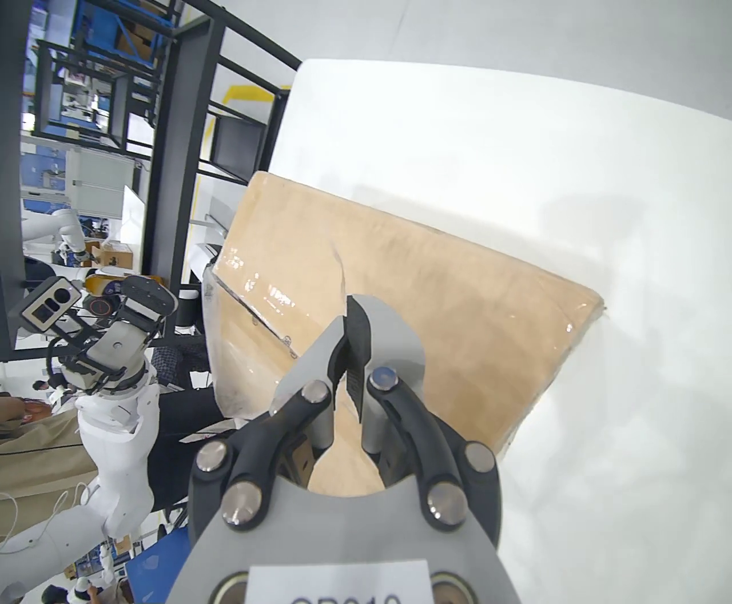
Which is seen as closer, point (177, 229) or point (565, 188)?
point (565, 188)

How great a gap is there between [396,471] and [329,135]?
49.4 centimetres

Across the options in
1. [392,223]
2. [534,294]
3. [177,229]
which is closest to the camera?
[534,294]

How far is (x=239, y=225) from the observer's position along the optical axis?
298 mm

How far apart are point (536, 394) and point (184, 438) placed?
3.425 ft

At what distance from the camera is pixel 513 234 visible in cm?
27.0

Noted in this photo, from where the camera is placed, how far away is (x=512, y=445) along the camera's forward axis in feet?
0.905

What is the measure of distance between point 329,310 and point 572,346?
14.2cm

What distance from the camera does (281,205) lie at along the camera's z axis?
0.821 ft

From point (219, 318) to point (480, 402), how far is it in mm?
288

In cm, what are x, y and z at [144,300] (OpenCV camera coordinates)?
(-23.4, -0.4, 30.7)

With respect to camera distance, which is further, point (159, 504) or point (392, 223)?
point (159, 504)

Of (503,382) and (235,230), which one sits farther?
(235,230)

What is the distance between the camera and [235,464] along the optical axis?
2.57 inches

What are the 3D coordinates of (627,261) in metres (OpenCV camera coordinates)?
(0.225, -0.036, 0.210)

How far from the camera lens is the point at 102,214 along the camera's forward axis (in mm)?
2725

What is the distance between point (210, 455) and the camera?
68 mm

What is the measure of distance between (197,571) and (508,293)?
136 mm

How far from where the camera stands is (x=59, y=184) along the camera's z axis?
2.457 metres

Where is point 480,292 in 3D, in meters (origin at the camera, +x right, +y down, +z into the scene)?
(0.061, -0.005, 0.132)

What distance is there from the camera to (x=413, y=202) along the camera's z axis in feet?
1.132

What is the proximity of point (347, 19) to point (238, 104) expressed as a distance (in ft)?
3.543

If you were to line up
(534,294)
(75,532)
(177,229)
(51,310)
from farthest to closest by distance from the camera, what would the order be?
(177,229) → (75,532) → (51,310) → (534,294)
